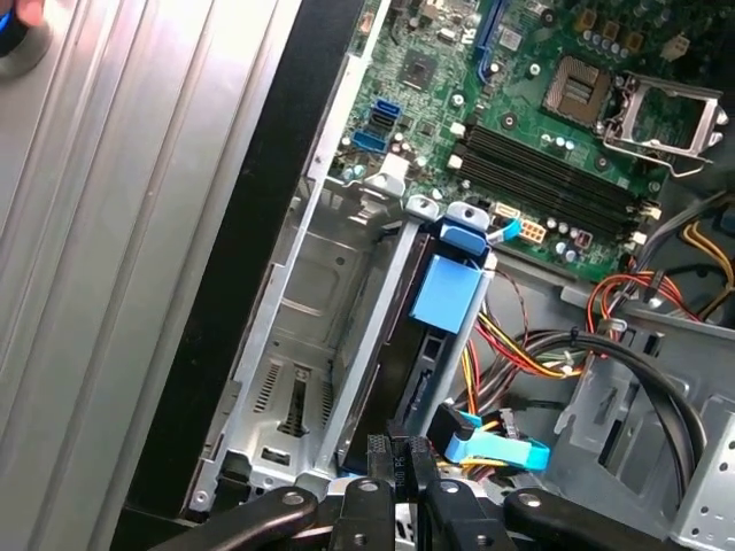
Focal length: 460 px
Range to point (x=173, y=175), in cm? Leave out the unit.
31.5
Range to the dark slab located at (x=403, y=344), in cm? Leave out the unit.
18.1
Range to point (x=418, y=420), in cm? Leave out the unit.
18.8
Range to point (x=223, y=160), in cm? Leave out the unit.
31.7
